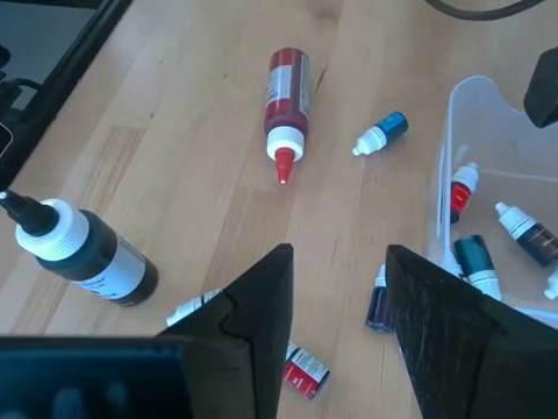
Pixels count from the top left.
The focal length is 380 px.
Find the depth of point (247, 191). Use cm. Leave out the unit.
=> 28.9
Which is the more distant of point (213, 361) and point (264, 343)?
=> point (264, 343)
what's the real distance point (57, 119) to point (206, 109)
Use cm. Leave out the unit.
=> 13.6
Looking at this photo, what's the depth of point (206, 109) in cm? Leave out the unit.
=> 33.6
Which object lies further away from the lens, point (57, 119) or point (541, 233)?
=> point (57, 119)
Can you tell how far point (171, 204) is from the camera in cm? Leave out the unit.
=> 29.1
Please compute the straight-line distance between point (213, 361) and point (171, 204). Use cm. Leave out the unit.
=> 26.0
